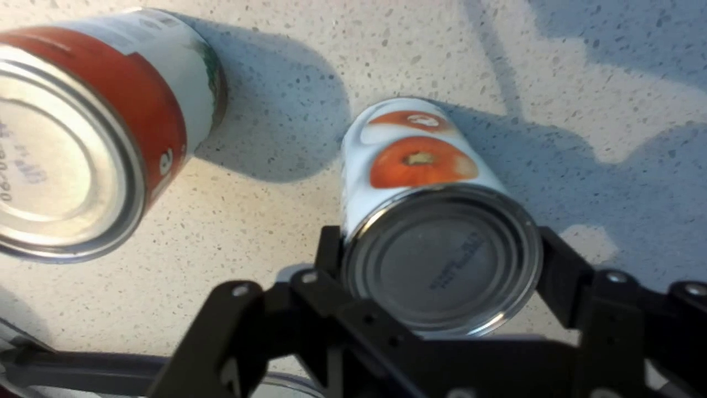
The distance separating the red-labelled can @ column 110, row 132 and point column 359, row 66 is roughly 13.6 cm.
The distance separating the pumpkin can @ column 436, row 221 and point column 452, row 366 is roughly 6.8 cm.
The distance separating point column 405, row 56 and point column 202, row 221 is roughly 16.4 cm.
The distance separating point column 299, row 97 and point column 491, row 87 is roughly 11.0 cm.
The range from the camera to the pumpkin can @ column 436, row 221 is 14.1 cm.
